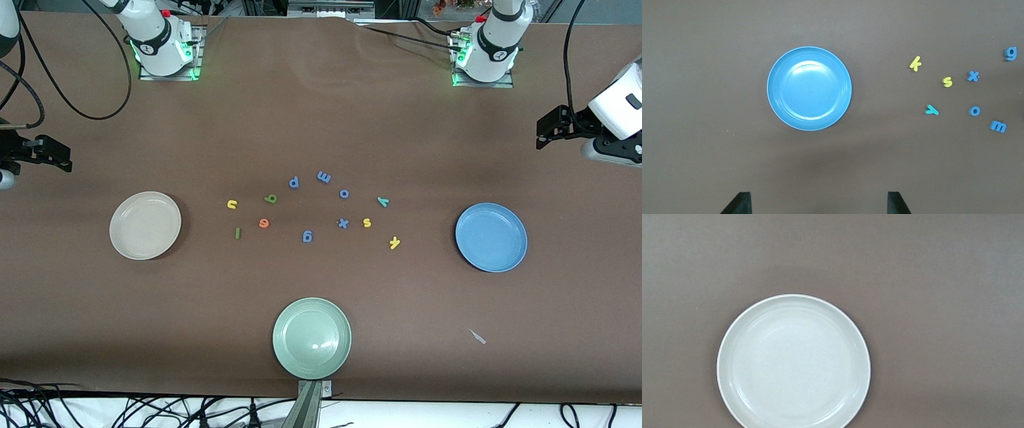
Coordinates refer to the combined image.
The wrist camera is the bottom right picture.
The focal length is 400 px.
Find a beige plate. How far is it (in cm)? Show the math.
Location: (794, 367)
Edges: (716, 369), (871, 369)
Size in the image = 871 − 716 = 155 px
Real size ≈ 20.0 cm
Depth = focal length × real size / size in the image = 400 × 20.0 / 155 = 51.6 cm
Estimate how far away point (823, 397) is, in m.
0.54
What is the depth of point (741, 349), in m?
0.53
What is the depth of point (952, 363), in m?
0.54
